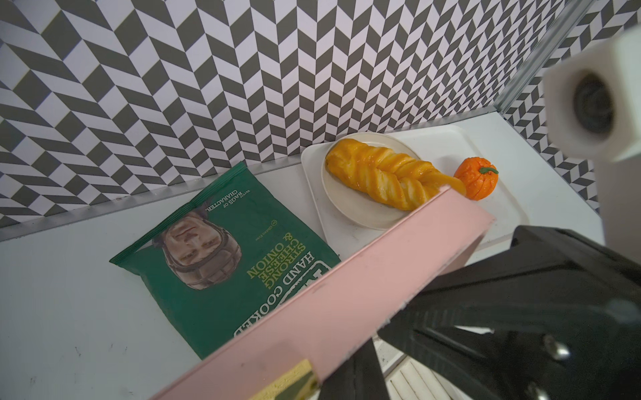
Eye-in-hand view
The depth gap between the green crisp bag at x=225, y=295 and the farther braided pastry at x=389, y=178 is 8.7 cm.
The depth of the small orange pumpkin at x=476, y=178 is 39.6 cm.
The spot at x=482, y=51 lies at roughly 43.5 cm from the camera.
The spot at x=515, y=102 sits 59.6 cm from the camera.
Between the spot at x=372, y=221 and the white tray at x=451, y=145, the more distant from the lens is the white tray at x=451, y=145.
